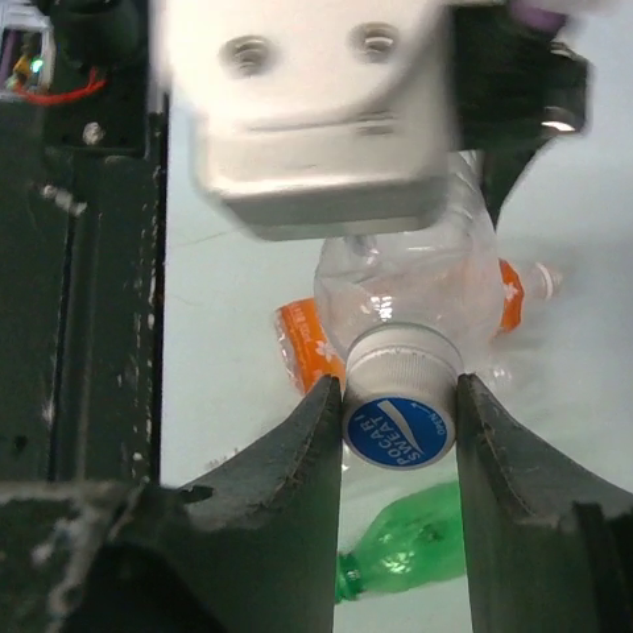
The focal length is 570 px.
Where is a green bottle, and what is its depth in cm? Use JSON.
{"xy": [408, 554], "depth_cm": 36.0}
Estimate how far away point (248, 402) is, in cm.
40.2
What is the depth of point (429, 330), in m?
0.15
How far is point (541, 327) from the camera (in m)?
0.47
